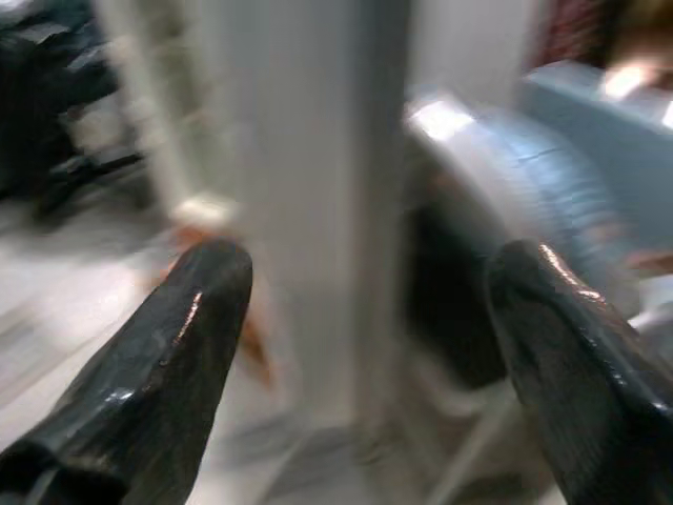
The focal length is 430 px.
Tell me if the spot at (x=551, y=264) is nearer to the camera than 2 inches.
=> No
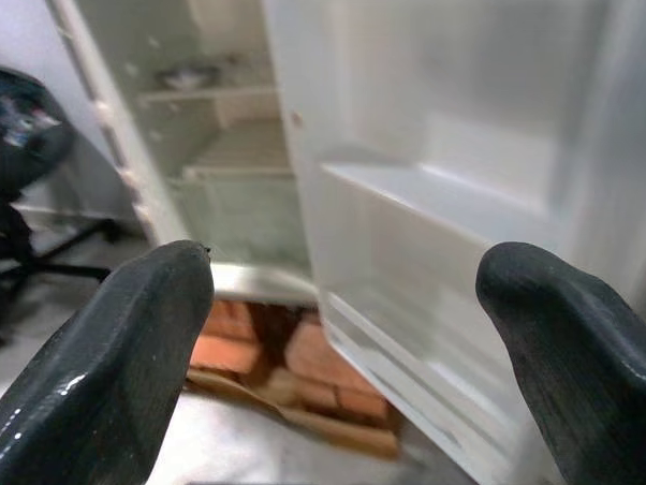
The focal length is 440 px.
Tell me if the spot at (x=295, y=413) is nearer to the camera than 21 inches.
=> No
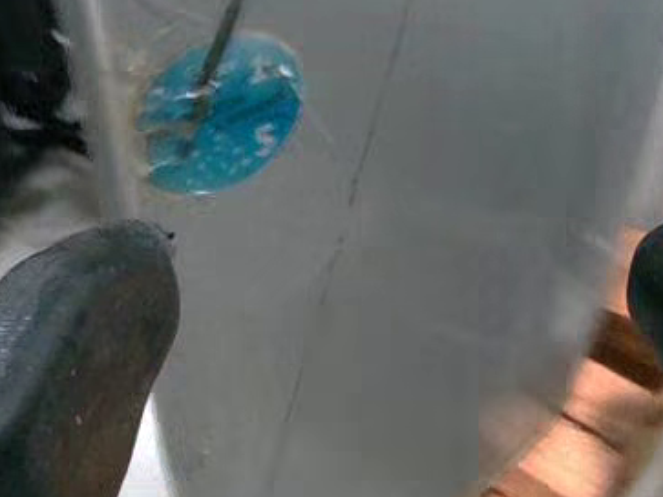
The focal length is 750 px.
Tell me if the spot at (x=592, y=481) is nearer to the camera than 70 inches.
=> Yes
